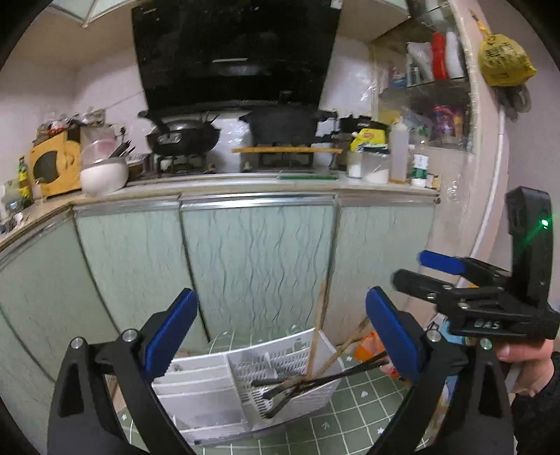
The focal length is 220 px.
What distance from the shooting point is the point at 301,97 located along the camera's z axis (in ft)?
2.965

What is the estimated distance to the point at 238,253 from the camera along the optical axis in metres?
0.633

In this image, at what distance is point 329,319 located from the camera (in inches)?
30.55

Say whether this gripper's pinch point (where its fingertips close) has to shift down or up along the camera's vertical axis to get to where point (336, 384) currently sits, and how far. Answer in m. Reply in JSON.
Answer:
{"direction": "down", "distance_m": 0.171}

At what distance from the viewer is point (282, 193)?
581 mm

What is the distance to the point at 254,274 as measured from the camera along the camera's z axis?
667 millimetres

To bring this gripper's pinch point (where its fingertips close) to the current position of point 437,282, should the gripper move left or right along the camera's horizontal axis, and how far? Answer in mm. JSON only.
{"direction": "right", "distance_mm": 111}

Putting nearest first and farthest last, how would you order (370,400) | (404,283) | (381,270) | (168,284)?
(404,283), (370,400), (168,284), (381,270)

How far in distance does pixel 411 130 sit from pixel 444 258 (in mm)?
855

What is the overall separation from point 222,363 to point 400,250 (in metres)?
0.710

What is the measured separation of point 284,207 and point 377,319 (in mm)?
515

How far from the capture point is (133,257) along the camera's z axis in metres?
0.585

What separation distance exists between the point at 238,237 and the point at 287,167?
0.413 metres

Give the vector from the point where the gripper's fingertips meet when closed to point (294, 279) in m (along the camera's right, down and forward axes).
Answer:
(0.048, 0.116, 0.562)

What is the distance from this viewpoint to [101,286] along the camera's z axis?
23.88 inches

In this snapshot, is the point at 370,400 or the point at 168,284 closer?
the point at 370,400

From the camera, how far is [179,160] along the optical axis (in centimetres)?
86.6

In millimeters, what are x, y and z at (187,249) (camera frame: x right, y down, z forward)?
(-281, 49, 604)

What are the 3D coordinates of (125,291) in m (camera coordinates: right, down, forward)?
(-0.579, 0.219, 0.628)

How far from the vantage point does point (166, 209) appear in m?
0.548

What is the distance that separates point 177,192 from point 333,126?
890 millimetres

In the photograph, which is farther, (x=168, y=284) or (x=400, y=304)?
(x=400, y=304)

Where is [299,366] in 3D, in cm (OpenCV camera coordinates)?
(3.2, 22.5, 31.2)

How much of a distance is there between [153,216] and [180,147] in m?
0.287

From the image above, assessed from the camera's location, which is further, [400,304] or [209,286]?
[400,304]

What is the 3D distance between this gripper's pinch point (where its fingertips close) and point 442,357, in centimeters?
9.9

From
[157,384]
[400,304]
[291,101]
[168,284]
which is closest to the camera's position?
[157,384]
